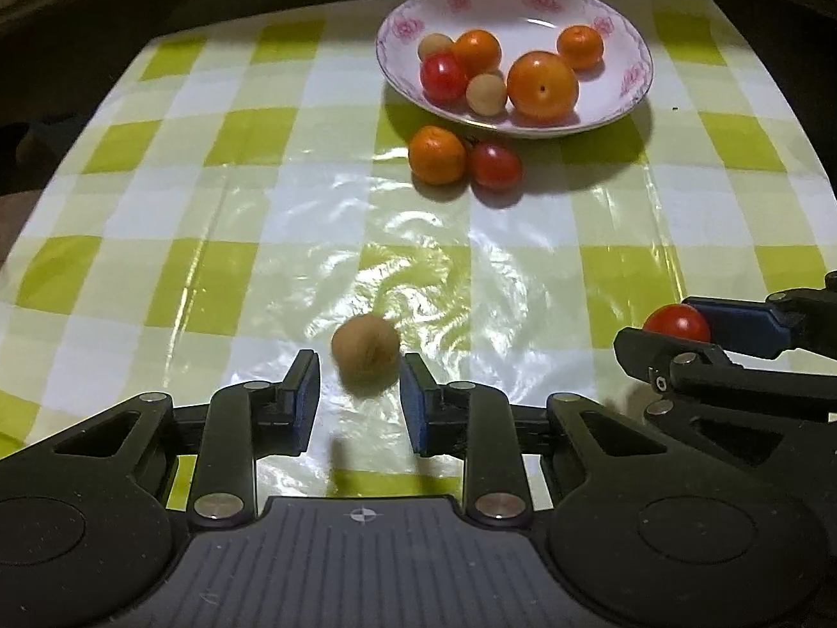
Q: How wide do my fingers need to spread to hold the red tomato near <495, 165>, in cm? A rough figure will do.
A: about 3cm
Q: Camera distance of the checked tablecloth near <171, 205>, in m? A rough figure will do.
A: about 0.29m
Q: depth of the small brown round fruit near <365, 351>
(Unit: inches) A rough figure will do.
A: about 7in
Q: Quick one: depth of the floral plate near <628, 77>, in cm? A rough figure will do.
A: about 26cm
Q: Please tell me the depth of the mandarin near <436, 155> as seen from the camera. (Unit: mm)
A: about 248mm
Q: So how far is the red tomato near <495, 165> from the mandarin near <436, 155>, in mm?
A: about 32mm
